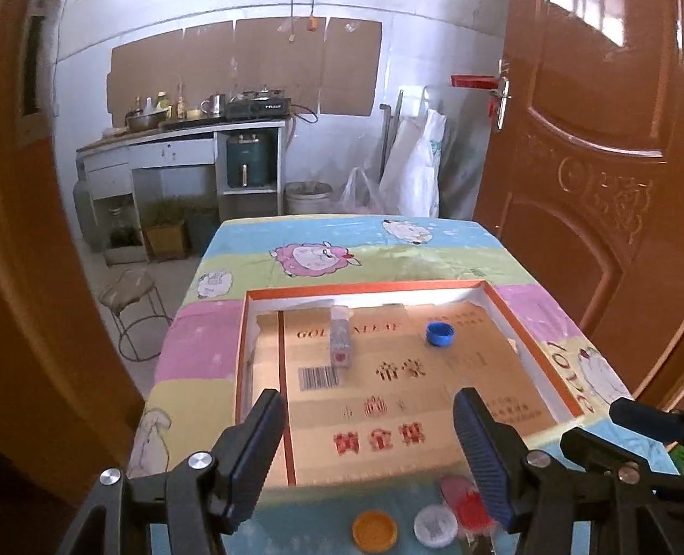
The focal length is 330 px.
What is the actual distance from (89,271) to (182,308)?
6.244 ft

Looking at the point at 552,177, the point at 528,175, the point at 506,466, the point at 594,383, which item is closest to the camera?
the point at 506,466

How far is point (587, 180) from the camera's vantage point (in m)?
0.58

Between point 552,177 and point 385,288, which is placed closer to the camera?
point 385,288

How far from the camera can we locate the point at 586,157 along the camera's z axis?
0.58 metres

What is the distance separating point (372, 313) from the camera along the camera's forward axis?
384 millimetres

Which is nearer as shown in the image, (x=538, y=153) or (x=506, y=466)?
(x=506, y=466)

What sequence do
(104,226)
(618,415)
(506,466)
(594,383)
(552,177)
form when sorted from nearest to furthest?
(506,466) < (618,415) < (594,383) < (552,177) < (104,226)

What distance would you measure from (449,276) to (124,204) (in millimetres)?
1881

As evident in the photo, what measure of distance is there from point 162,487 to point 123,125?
8.028ft

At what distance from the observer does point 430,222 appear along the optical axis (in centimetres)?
65.7

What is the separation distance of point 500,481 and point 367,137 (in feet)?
7.01

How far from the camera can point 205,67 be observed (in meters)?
1.62

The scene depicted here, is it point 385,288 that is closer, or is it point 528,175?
point 385,288

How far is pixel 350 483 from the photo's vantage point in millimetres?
187

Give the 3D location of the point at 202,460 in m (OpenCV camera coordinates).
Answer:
(-0.038, 0.047, 0.071)

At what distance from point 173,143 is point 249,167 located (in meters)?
0.44

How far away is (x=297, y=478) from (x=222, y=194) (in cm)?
166.3

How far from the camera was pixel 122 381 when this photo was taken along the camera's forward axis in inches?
9.13

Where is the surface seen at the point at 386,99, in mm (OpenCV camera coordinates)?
(260, -1147, 1877)

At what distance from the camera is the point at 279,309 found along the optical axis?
37.8cm

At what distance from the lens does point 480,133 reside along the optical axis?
54.53 inches

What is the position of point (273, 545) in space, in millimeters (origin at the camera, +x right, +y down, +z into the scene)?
(-52, 179, 166)
